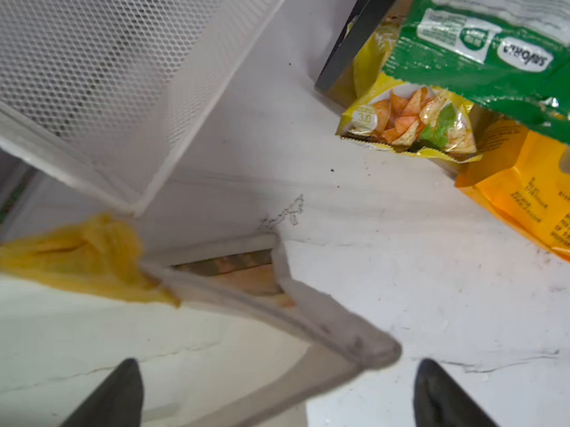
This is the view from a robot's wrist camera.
Judged from the camera's view, is the sentence 'the green packet at <553, 20> is not on the gripper's left' false or true? Answer: true
Would a small pan to the right move the green packet at <553, 20> closer to the edge of the picture? Answer: no
